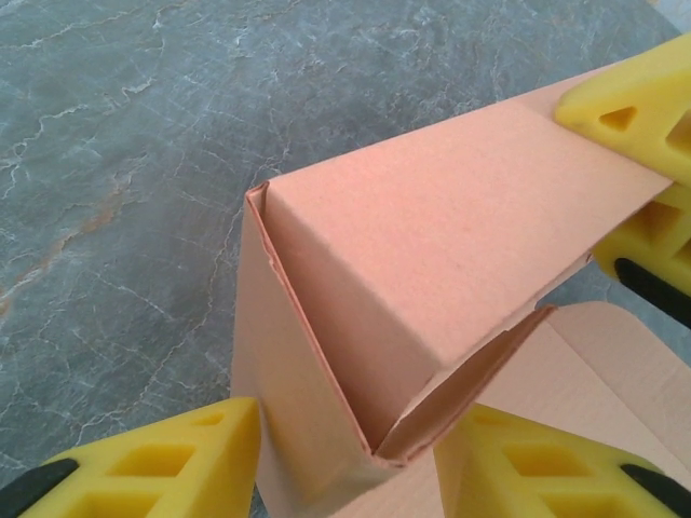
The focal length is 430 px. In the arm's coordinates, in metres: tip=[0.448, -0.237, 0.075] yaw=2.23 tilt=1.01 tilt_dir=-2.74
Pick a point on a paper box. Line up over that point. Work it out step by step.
Paper box: at (400, 259)
Spot straight below the gripper: (345, 417)
Offset right in the image ≈ -0.011 m (as if seen from straight overhead; perspective puts the point's pixel right of the landing spot)
Offset up in the image ≈ 0.011 m
Image right, in the arm's axes = (cos(yaw), sin(yaw)) = (cos(2.23), sin(2.23)) = (-0.612, 0.790)
Image up, in the arm's axes = (-sin(yaw), cos(yaw)) = (-0.790, -0.612)
Move = offset right × image right + offset up × image up = -0.011 × (-0.612, 0.790) + 0.011 × (-0.790, -0.612) = (-0.002, -0.015) m
New position = tip + move = (0.448, -0.237) + (-0.002, -0.015) = (0.446, -0.252) m
Length of the move = √((-0.002)² + (-0.015)²) = 0.015 m
Already lined up (within 0.02 m)? 0.015 < 0.02, so yes
